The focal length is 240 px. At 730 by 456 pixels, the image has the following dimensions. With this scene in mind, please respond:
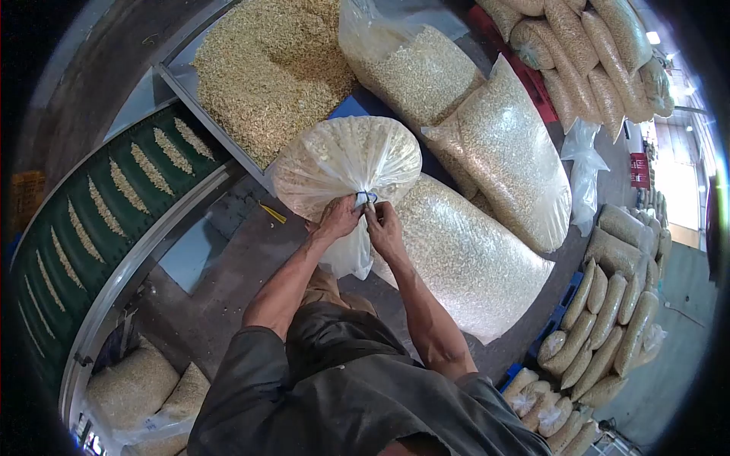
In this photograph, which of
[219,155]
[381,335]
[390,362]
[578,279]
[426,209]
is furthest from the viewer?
[578,279]

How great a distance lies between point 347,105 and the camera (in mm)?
994

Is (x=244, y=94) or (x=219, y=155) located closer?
(x=244, y=94)

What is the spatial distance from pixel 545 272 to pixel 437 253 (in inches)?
25.94

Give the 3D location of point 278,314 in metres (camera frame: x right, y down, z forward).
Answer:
(-0.152, 0.147, 0.364)

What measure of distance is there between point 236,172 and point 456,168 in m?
1.860

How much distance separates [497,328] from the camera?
0.939 metres

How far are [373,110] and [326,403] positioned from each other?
1.722 metres

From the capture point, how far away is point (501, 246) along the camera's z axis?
822 mm

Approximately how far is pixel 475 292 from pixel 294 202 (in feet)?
2.439

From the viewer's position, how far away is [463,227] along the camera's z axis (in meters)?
0.819

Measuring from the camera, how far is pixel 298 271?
41.5cm

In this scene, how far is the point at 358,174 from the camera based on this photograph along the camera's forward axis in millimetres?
537

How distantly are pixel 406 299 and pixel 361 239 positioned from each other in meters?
0.210

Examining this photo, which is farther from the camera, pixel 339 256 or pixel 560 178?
pixel 560 178

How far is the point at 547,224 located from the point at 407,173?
32.22 inches

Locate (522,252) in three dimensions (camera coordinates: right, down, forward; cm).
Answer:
(68.6, 10.5, 86.5)

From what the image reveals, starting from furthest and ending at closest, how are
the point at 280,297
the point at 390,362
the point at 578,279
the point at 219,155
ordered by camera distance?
the point at 578,279 > the point at 219,155 > the point at 280,297 > the point at 390,362

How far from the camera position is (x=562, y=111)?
1223mm

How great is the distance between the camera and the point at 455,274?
0.824m

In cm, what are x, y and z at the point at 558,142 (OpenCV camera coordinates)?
(172.8, -78.1, 147.3)

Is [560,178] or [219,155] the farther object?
[219,155]

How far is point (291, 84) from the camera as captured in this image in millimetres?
1108
